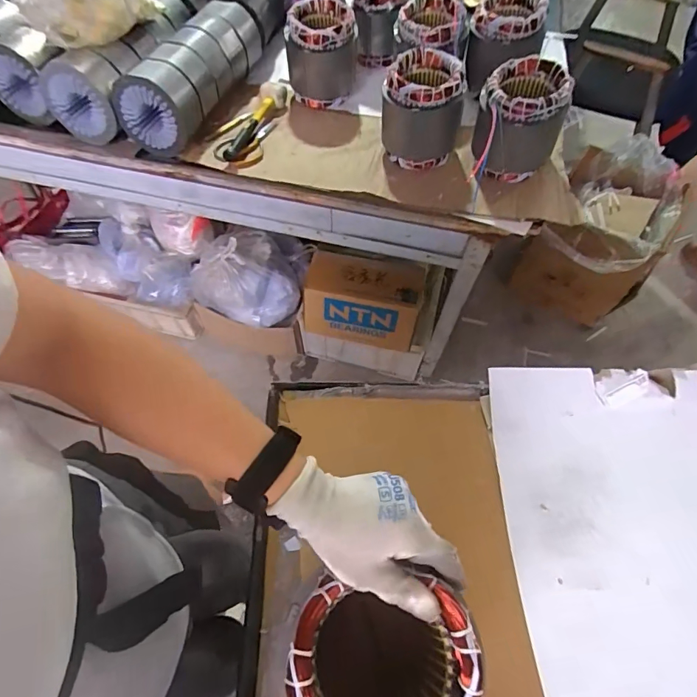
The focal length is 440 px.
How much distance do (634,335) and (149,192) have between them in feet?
5.51

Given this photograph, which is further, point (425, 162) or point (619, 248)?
point (619, 248)

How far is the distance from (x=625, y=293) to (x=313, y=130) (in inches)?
45.27

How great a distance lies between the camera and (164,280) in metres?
1.50

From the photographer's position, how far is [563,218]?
0.84 metres

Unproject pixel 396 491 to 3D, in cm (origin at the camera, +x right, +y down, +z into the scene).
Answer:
(3.7, 11.3, 33.7)

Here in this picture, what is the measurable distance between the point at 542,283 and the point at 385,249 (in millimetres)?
805

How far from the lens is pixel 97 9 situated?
0.93 metres

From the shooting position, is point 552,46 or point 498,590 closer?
point 498,590

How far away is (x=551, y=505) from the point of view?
19.79 inches

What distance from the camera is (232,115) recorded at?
3.545ft

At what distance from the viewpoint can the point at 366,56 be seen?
44.66 inches

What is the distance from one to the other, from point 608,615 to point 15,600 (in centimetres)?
51.5

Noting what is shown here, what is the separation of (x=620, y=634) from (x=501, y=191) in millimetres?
778

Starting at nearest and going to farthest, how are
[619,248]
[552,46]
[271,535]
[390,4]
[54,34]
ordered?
[271,535] → [54,34] → [390,4] → [552,46] → [619,248]

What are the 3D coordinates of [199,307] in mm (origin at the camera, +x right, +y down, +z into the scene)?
(-502, -134, 1460)

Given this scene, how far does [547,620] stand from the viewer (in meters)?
0.45

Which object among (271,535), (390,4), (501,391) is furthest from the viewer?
(390,4)

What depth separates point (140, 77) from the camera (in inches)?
33.10

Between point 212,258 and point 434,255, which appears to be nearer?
point 434,255

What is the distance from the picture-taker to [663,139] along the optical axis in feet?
5.44

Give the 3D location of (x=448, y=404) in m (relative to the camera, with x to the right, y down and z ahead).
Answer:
(0.127, 0.073, 0.560)

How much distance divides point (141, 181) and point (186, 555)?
2.978 ft
